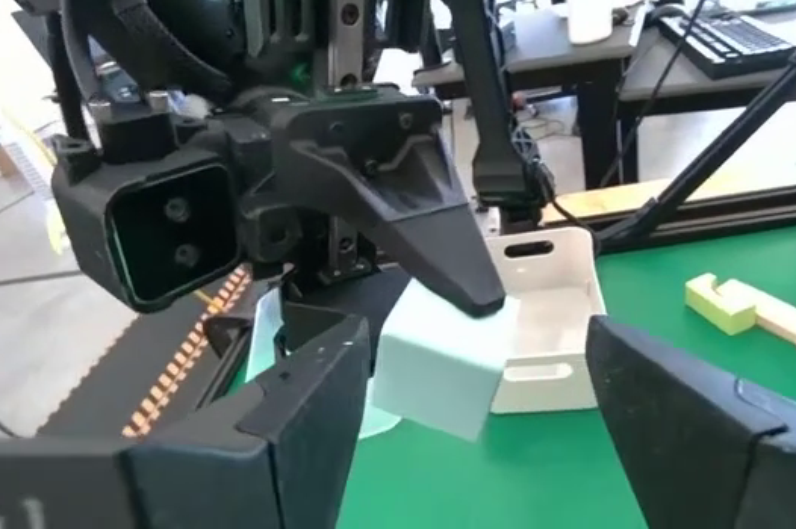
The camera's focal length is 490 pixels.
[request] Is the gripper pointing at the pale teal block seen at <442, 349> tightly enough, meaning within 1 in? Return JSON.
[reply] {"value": true}
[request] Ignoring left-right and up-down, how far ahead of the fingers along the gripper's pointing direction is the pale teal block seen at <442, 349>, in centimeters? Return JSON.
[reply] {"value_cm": 1.2}
